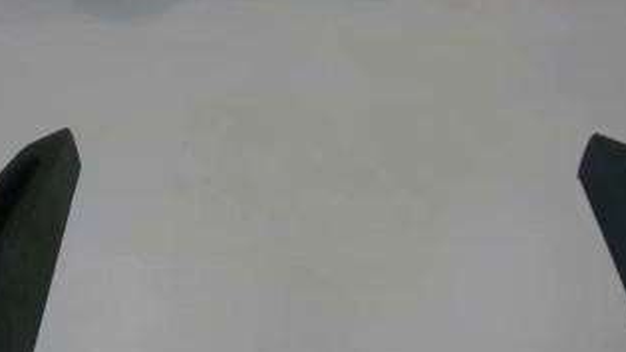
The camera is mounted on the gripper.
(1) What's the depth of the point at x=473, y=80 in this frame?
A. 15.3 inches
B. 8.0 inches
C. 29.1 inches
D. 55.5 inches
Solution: A
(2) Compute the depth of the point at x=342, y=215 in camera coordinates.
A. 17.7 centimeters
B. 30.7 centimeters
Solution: B
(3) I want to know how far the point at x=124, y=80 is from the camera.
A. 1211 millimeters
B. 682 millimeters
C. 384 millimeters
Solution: C
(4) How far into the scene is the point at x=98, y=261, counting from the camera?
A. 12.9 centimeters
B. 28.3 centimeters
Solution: B
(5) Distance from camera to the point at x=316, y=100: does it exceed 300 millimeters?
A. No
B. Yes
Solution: B
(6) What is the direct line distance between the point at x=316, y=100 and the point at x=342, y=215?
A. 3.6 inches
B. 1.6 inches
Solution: A
